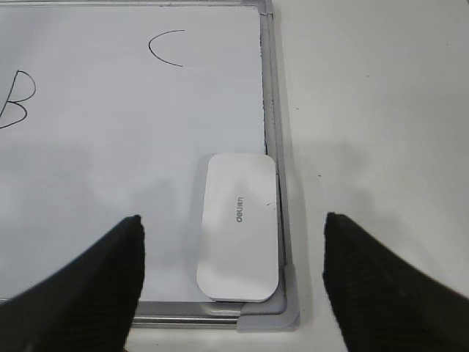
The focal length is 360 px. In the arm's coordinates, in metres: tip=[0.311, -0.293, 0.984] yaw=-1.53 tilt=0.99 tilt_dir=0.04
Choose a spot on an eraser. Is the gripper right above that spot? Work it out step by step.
Eraser: at (238, 227)
Where the gripper would land: (227, 321)
Gap right in the image ≈ 0.009 m
Gap up in the image ≈ 0.064 m
Image right, in the arm's axes = (cos(yaw), sin(yaw)) = (cos(-1.53), sin(-1.53)) = (0.041, -0.999)
Image up, in the arm's axes = (-sin(yaw), cos(yaw)) = (0.999, 0.041)
Move = gap right × image right + gap up × image up = 0.009 × (0.041, -0.999) + 0.064 × (0.999, 0.041) = (0.064, -0.006) m
New position = tip + move = (0.311, -0.293) + (0.064, -0.006) = (0.375, -0.299) m
Distance to move = √(0.064² + (-0.006)²) = 0.064 m
Lined up (within 0.02 m)? 0.064 ≥ 0.02, so no
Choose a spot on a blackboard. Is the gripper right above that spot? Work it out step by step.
Blackboard: at (109, 147)
Where the gripper would land: (227, 321)
Gap right in the image ≈ -0.119 m
Gap up in the image ≈ 0.169 m
Image right, in the arm's axes = (cos(yaw), sin(yaw)) = (cos(-1.53), sin(-1.53)) = (0.041, -0.999)
Image up, in the arm's axes = (-sin(yaw), cos(yaw)) = (0.999, 0.041)
Move = gap right × image right + gap up × image up = -0.119 × (0.041, -0.999) + 0.169 × (0.999, 0.041) = (0.164, 0.126) m
New position = tip + move = (0.311, -0.293) + (0.164, 0.126) = (0.475, -0.167) m
Distance to move = √(0.164² + 0.126²) = 0.207 m
Lined up (within 0.02 m)? 0.207 ≥ 0.02, so no
